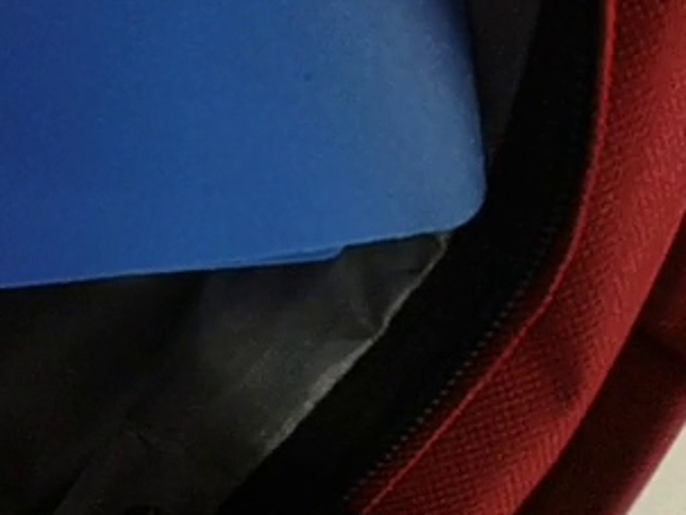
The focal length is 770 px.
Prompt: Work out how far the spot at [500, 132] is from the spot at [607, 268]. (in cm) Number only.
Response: 2.2

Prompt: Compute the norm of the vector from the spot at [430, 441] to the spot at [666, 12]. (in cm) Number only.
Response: 5.7

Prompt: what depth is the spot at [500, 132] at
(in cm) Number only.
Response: 9.1

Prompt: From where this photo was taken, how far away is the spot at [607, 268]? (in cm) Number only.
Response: 9.4

